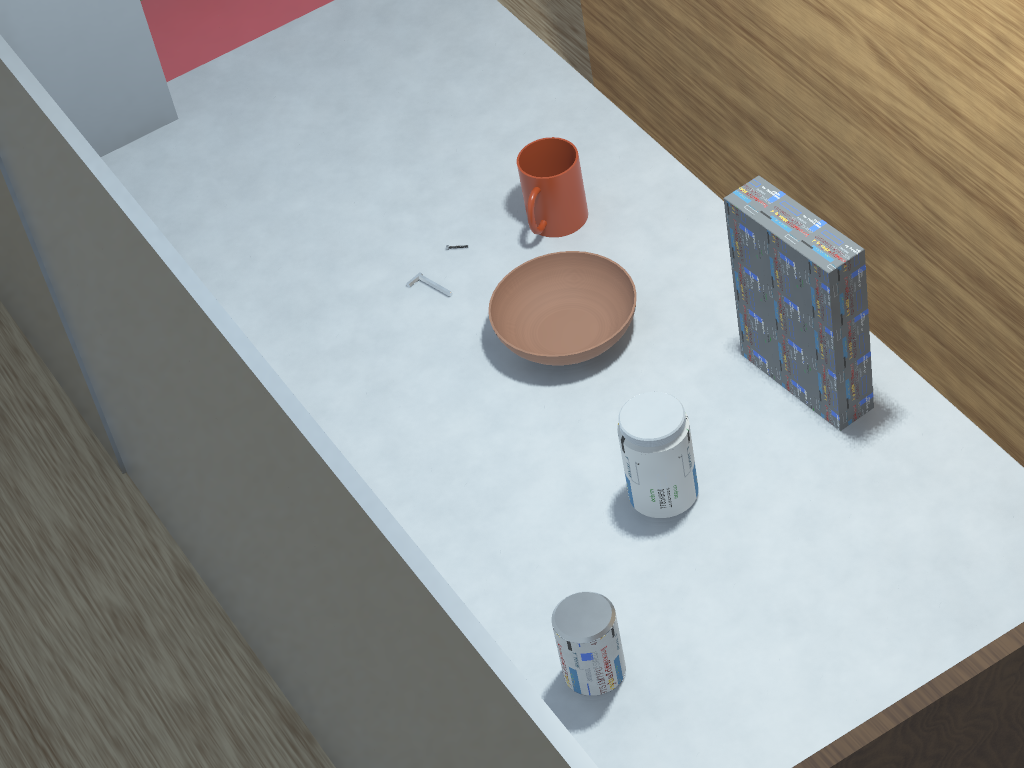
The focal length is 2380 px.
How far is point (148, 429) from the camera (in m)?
3.533
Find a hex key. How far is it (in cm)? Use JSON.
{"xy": [428, 282], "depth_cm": 329.5}
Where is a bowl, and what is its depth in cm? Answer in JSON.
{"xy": [563, 307], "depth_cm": 322.3}
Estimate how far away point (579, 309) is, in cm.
321.7
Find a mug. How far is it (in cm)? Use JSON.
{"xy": [552, 187], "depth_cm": 326.1}
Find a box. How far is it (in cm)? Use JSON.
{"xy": [801, 301], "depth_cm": 289.8}
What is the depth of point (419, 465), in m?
3.069
